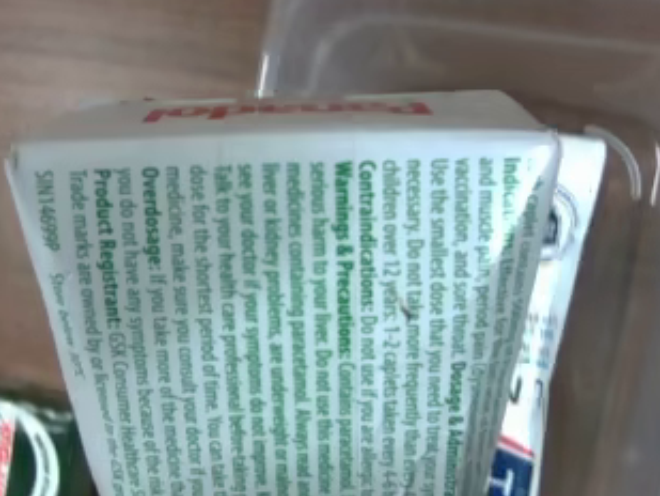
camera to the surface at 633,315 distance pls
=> 0.258 m, roughly.
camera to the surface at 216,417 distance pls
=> 0.075 m, roughly.
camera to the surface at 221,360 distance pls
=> 0.073 m, roughly.
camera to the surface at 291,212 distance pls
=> 0.067 m, roughly.
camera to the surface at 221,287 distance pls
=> 0.070 m, roughly.
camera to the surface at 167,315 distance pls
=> 0.071 m, roughly.
